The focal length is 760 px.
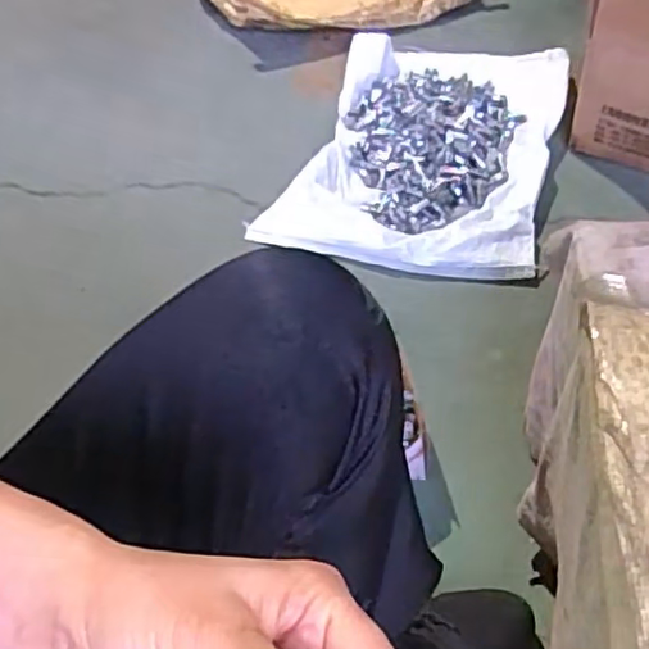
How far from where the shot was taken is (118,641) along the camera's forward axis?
20.9 cm

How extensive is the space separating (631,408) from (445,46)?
111.8 cm

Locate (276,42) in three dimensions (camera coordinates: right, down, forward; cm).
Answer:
(-7.7, -49.5, 146.8)

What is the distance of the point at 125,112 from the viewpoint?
1.376m

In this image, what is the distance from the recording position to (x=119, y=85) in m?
1.462

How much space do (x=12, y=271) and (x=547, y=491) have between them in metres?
0.836

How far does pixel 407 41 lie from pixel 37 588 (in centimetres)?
140.5

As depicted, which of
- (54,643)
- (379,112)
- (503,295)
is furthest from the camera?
(379,112)

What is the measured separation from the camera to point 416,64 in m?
1.383

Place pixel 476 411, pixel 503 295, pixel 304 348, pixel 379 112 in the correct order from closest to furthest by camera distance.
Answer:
pixel 304 348, pixel 476 411, pixel 503 295, pixel 379 112

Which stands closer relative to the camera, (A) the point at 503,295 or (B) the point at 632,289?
(B) the point at 632,289

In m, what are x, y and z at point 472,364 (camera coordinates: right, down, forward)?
(0.177, 0.048, 0.893)

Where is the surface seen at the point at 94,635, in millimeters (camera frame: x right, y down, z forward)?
(-64, 88, 213)

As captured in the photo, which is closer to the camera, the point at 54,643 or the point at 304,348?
the point at 54,643

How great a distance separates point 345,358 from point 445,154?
81.1 centimetres

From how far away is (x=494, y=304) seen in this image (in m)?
0.967

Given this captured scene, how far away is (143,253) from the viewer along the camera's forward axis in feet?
3.719

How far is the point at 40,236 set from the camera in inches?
46.11

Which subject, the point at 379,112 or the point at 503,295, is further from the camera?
the point at 379,112

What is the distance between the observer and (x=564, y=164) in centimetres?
119.6

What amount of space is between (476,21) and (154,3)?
0.615m

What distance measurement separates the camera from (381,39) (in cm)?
139.7

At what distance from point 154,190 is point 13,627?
3.380 ft
